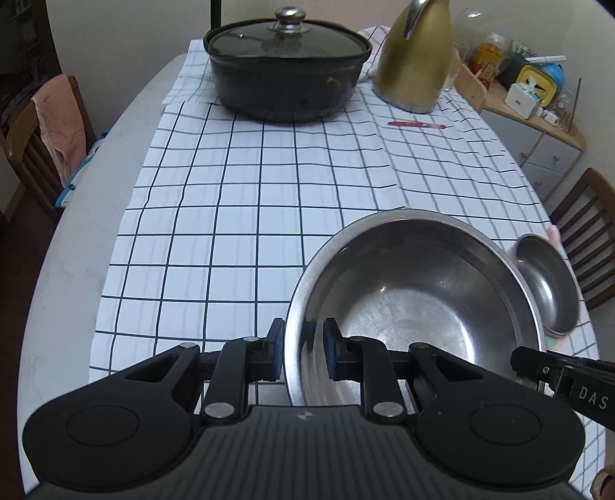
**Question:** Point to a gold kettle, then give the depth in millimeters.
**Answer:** x=415, y=57, 397 mm

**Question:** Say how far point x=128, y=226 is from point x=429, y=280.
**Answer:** My estimate is 314 mm.

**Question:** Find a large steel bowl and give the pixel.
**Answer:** x=415, y=308

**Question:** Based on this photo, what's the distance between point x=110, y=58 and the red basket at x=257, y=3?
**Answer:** I'd need a view that shows the red basket, and this one doesn't.

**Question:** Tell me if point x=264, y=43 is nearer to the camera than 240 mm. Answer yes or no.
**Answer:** No

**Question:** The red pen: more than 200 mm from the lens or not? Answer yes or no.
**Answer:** Yes

